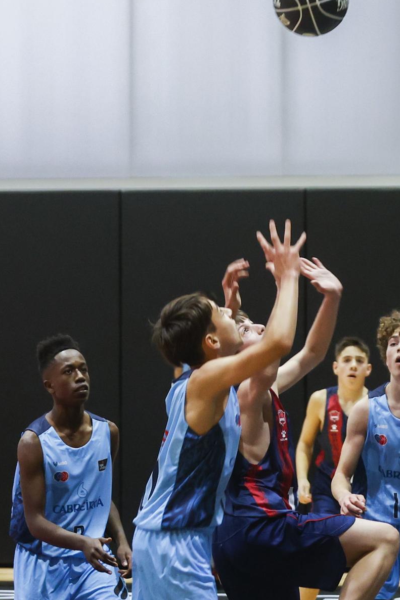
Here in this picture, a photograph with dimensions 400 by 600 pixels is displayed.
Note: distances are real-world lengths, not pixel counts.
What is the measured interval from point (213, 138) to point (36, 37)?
1596 mm

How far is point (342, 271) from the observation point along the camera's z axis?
18.1m

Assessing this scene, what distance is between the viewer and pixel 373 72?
61.2ft

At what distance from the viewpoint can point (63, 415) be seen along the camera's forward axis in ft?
31.2

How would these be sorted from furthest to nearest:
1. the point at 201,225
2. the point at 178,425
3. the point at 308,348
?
the point at 201,225
the point at 308,348
the point at 178,425

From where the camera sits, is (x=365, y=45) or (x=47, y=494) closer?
(x=47, y=494)

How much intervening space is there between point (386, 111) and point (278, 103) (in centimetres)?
81

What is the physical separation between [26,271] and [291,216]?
2015 millimetres

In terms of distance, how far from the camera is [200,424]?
710cm

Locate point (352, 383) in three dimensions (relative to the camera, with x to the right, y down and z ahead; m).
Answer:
(0.86, 0.47, 14.41)

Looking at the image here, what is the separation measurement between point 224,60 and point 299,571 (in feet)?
37.4

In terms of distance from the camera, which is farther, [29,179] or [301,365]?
[29,179]

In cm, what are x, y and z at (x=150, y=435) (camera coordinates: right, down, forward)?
(-35, 97, 1816)

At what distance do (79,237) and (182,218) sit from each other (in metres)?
0.78

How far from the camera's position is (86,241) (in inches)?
724

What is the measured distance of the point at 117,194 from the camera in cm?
1829

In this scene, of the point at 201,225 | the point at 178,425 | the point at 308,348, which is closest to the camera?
the point at 178,425

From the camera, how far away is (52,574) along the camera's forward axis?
9.33 m

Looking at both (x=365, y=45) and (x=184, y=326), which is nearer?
(x=184, y=326)

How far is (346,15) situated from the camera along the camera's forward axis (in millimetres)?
18641

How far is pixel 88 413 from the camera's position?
387 inches

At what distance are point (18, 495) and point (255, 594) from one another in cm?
180

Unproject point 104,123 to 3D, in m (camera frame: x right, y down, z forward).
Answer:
(-0.72, -1.32, 19.01)
